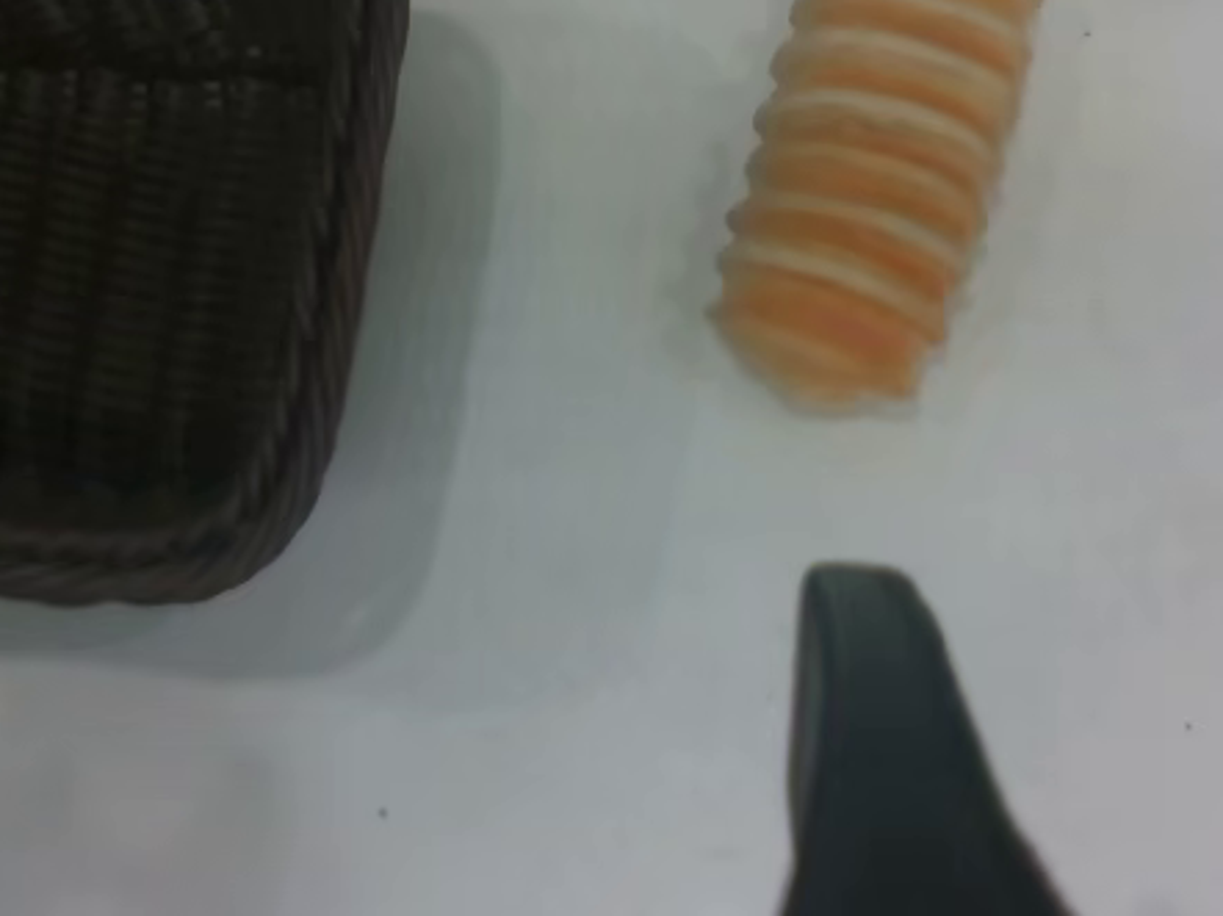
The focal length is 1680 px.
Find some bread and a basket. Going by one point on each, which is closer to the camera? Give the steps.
Bread: pixel (884, 120), depth ~ 41.7 cm
Basket: pixel (6, 87), depth ~ 50.5 cm
Depths: 41.7 < 50.5
Answer: bread
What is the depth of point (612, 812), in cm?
40.4
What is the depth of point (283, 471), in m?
0.357
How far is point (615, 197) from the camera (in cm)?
47.1
